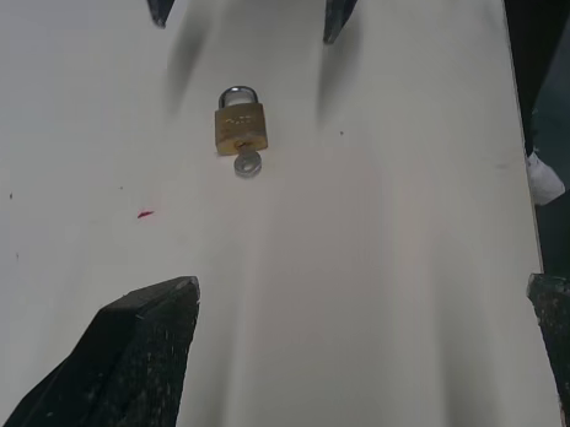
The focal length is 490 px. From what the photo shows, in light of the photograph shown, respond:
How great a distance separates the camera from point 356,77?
25.4 centimetres

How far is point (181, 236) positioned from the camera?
21.3 centimetres

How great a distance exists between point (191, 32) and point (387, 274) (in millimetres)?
200

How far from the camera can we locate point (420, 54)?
0.852 feet

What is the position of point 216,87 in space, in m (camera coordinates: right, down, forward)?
(-0.035, -0.066, 0.264)

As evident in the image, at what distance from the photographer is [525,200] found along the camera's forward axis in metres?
0.194

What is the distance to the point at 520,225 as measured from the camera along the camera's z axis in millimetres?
188

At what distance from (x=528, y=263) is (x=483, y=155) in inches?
2.28

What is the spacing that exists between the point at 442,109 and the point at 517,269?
0.092 metres

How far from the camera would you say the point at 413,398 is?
0.517 feet

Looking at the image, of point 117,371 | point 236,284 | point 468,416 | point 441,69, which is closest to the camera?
point 117,371

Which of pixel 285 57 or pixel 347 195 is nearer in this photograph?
pixel 347 195

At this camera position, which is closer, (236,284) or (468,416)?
(468,416)

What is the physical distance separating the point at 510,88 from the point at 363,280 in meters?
0.131

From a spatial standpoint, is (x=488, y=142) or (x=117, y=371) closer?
(x=117, y=371)

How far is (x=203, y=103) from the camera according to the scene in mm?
259

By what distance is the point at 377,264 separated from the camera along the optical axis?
0.620ft

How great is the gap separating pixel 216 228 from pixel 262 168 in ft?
0.119

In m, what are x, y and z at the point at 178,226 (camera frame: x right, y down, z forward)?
(-0.046, 0.006, 0.216)

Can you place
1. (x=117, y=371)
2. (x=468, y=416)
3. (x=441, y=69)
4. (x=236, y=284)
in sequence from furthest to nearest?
(x=441, y=69) → (x=236, y=284) → (x=468, y=416) → (x=117, y=371)

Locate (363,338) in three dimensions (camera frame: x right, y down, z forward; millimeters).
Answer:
(29, 46, 173)

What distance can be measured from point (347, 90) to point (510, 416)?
0.169 meters

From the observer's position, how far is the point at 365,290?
0.602 ft
